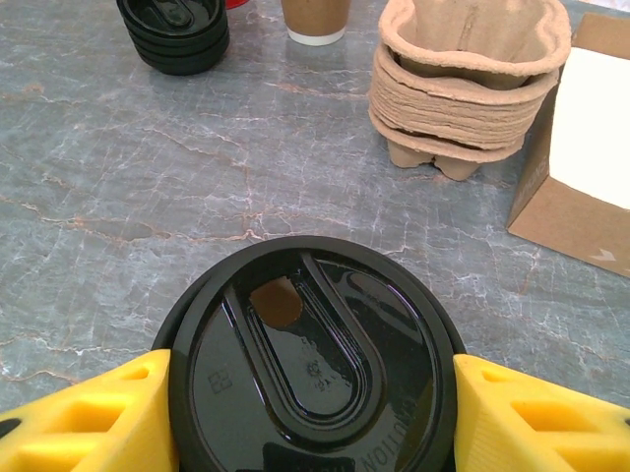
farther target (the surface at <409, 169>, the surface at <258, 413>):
The surface at <409, 169>
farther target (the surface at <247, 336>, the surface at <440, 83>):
The surface at <440, 83>
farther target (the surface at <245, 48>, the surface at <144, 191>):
The surface at <245, 48>
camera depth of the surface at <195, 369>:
9.2 centimetres
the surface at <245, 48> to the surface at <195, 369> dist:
37.5 centimetres
